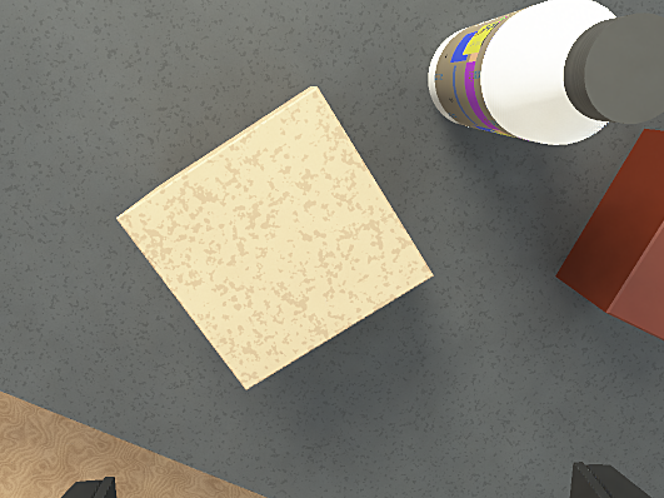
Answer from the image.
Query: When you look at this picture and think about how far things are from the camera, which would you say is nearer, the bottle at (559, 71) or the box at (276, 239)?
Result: Closer: the bottle
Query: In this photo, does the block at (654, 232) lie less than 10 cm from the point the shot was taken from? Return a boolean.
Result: false
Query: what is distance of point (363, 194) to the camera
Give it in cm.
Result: 23 cm, roughly.
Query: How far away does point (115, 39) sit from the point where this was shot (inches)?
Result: Roughly 11 in from the viewpoint.
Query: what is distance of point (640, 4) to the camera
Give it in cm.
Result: 30 cm, roughly.
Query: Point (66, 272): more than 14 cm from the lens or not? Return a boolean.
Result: true
